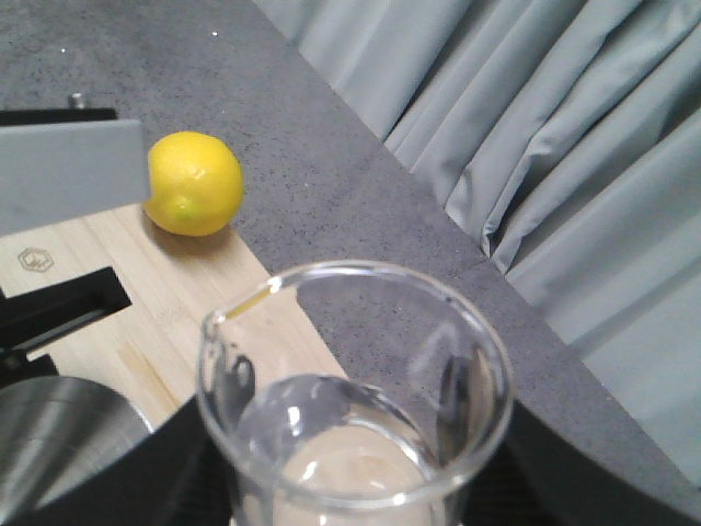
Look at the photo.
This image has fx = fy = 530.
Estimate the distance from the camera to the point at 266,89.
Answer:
0.628 meters
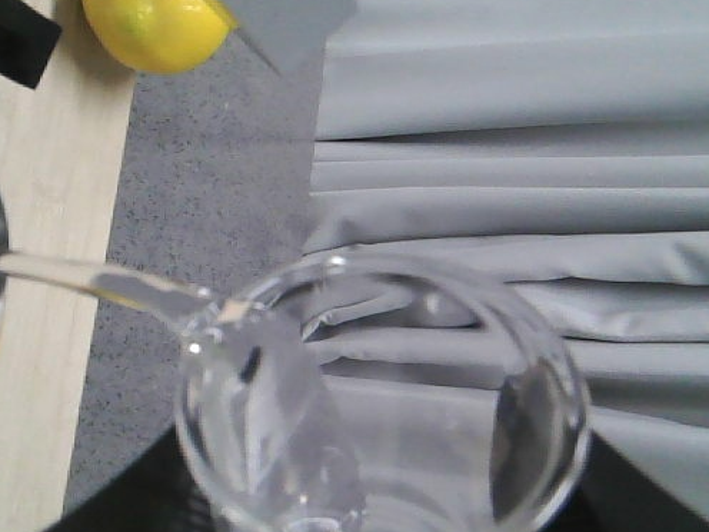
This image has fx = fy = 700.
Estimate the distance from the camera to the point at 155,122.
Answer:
0.426 meters
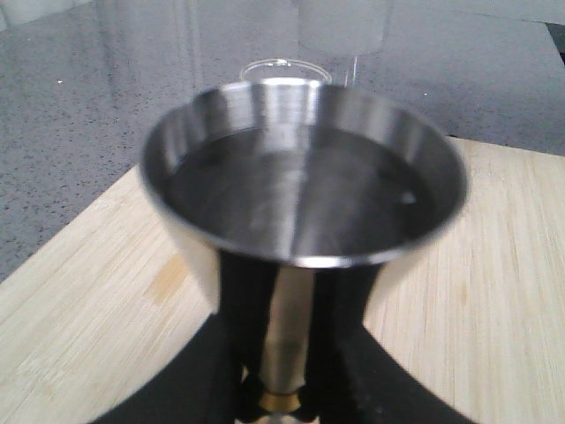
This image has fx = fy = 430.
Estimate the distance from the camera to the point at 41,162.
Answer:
0.301 meters
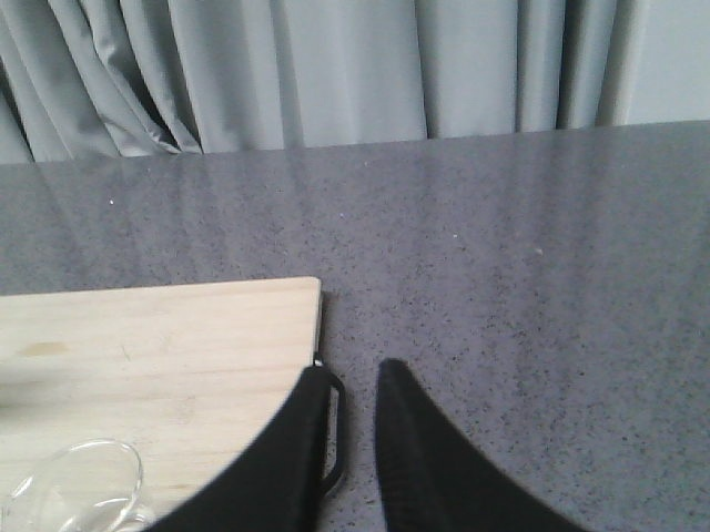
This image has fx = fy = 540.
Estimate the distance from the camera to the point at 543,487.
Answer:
0.280 meters
